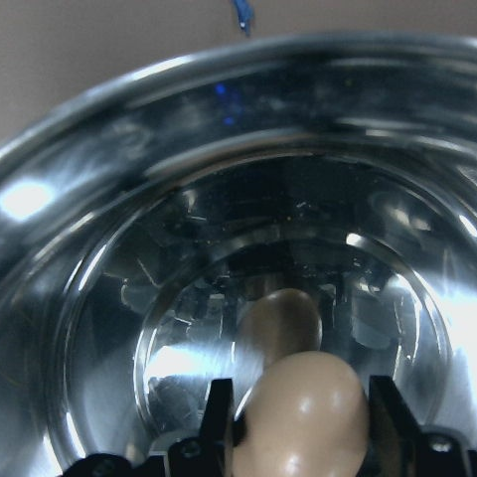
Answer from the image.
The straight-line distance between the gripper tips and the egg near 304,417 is 27 mm.
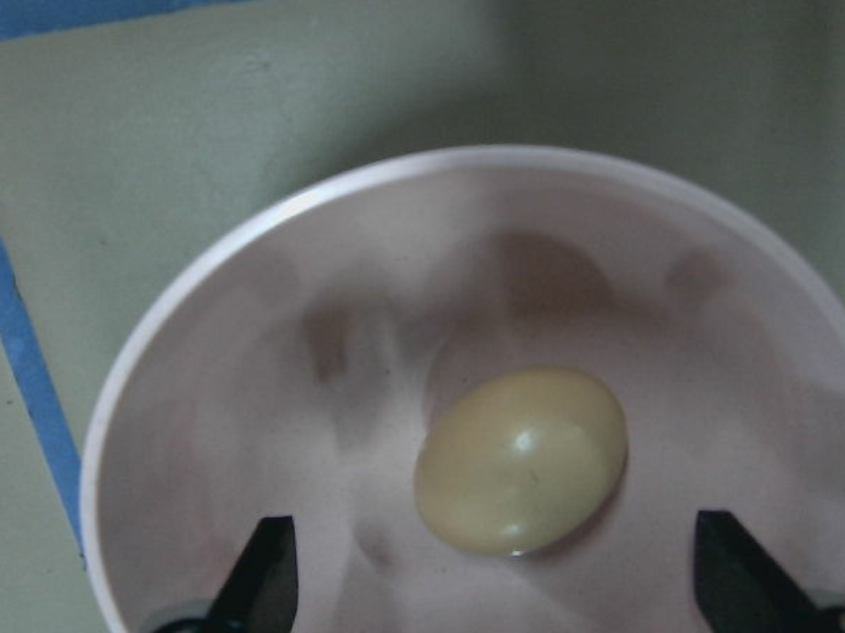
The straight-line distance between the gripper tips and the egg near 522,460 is 20 mm.
